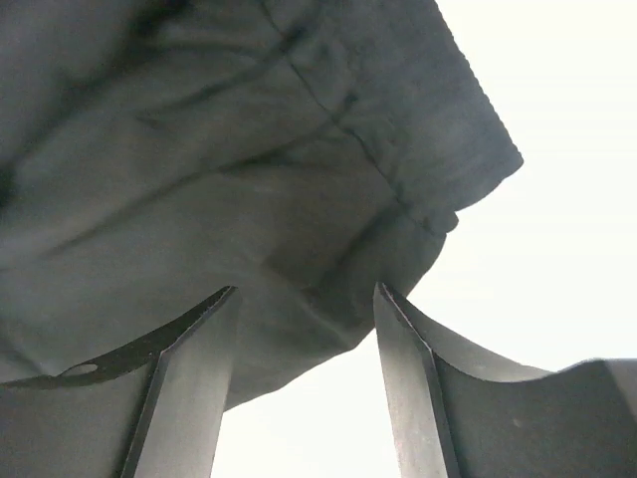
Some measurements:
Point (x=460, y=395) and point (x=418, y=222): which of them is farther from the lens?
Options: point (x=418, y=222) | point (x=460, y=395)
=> point (x=418, y=222)
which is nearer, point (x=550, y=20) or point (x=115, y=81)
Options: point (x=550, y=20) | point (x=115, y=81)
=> point (x=550, y=20)
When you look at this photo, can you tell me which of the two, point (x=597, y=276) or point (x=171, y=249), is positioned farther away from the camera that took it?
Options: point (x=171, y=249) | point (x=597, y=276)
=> point (x=171, y=249)
